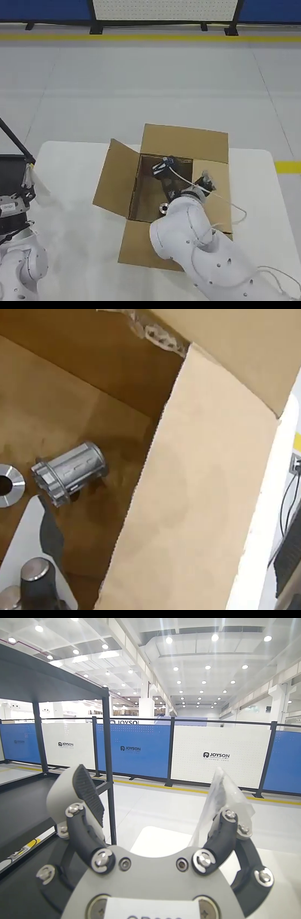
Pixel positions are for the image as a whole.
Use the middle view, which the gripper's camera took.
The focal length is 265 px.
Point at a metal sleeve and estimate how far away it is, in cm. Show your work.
Location: (70, 473)
Edge pixels: (62, 453), (79, 491)
Span in the image = sqrt((79 - 62)^2 + (491 - 453)^2) = 42 px
Physical span ≈ 4.3 cm
Depth = focal length * physical span / span in the image = 265 * 4.3 / 42 = 27.1 cm
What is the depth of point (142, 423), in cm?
35.3
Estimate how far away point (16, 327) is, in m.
0.245
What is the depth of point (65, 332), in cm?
22.9
